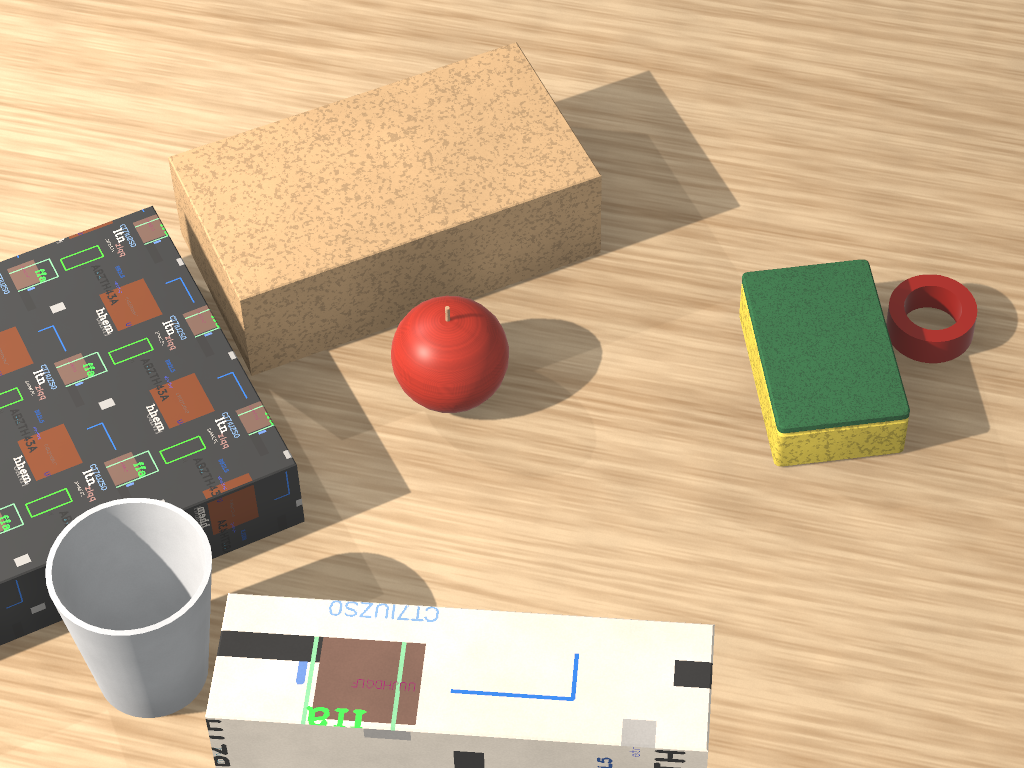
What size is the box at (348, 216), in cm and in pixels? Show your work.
Actual size ≈ 22.5 cm
Edge pixels: (200, 269), (576, 137)
Size in the image = √((576 − 200)² + (269 − 137)²) = 398 px
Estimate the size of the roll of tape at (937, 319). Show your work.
Actual size ≈ 4.8 cm
Edge pixels: (888, 312), (974, 325)
Size in the image = √((974 − 888)² + (325 − 312)²) = 87 px
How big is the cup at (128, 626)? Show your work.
Actual size ≈ 11.4 cm
Edge pixels: (128, 498), (128, 714)
Size in the image = 714 − 498 = 216 px
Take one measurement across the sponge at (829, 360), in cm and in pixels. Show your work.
Actual size ≈ 7.6 cm
Edge pixels: (754, 378), (891, 346)
Size in the image = √((891 − 754)² + (378 − 346)²) = 141 px
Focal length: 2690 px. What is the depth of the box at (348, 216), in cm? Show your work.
Depth = focal length × actual size / size in the image = 2690 × 22.5 / 398 = 152.1 cm
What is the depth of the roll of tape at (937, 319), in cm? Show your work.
Depth = focal length × actual size / size in the image = 2690 × 4.8 / 87 = 148.4 cm
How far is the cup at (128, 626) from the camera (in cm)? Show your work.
Depth = focal length × actual size / size in the image = 2690 × 11.4 / 216 = 142.0 cm
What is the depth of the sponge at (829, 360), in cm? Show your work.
Depth = focal length × actual size / size in the image = 2690 × 7.6 / 141 = 145.0 cm
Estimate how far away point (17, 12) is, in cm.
168.2
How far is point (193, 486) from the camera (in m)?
1.389
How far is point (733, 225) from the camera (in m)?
1.562
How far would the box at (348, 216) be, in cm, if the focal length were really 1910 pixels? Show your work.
Depth = focal length × actual size / size in the image = 1910 × 22.5 / 398 = 108.0 cm
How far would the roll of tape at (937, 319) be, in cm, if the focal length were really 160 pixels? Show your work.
Depth = focal length × actual size / size in the image = 160 × 4.8 / 87 = 8.8 cm
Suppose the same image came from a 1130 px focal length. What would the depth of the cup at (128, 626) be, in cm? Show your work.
Depth = focal length × actual size / size in the image = 1130 × 11.4 / 216 = 59.6 cm
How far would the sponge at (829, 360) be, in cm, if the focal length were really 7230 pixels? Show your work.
Depth = focal length × actual size / size in the image = 7230 × 7.6 / 141 = 389.7 cm
